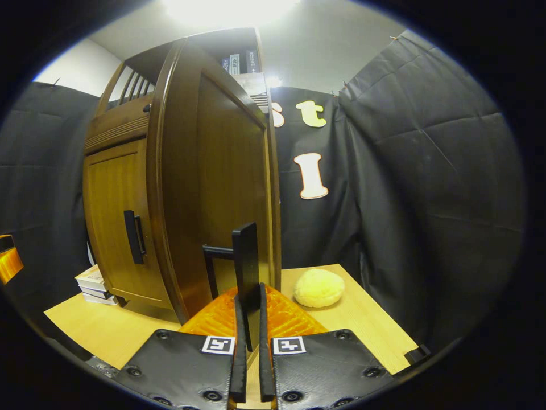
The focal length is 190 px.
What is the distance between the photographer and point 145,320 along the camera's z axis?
1.208 ft

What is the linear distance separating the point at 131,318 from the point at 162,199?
2.084ft

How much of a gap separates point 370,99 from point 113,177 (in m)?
1.200

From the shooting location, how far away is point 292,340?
60 mm

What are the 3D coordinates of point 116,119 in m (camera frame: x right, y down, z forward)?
(-0.414, -0.271, 0.306)

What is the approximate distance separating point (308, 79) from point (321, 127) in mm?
592

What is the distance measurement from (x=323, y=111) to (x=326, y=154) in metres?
0.408

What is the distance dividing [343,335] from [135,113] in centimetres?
56.3

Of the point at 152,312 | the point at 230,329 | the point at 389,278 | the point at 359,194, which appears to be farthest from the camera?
the point at 359,194

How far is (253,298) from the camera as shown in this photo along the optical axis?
0.111m

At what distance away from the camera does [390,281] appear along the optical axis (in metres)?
0.714

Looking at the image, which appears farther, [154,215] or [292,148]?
[292,148]

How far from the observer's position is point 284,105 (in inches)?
44.84

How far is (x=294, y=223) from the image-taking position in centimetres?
114.4

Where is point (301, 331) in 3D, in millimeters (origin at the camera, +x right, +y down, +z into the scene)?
(17, 71, 71)

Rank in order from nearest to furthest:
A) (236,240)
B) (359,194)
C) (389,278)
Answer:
(236,240) < (389,278) < (359,194)

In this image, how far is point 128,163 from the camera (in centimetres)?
32.0

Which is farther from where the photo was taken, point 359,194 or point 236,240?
point 359,194

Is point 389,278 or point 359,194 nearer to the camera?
point 389,278

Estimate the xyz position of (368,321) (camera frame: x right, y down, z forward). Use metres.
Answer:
(0.312, 0.401, 0.402)

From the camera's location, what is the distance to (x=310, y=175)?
3.703ft

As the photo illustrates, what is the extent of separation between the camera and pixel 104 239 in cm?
33.1

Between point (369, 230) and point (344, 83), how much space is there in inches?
45.90
